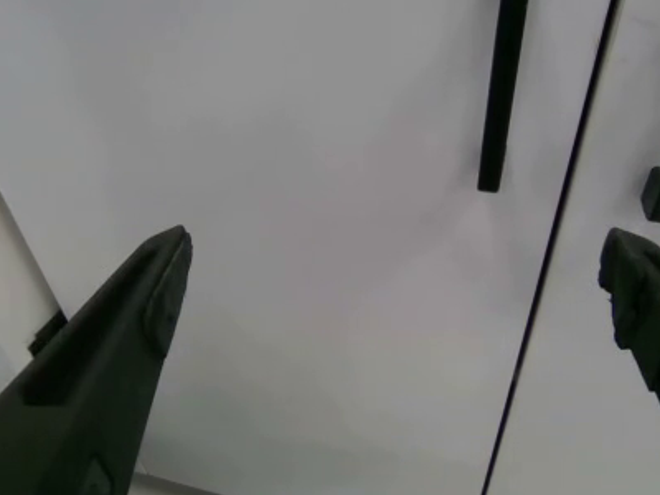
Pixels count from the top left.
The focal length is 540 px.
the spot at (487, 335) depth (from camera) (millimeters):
335
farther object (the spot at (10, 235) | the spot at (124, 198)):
spot at (10, 235)
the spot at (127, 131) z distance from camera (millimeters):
322
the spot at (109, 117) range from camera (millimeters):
321
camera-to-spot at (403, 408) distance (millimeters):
412
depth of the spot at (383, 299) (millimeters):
343
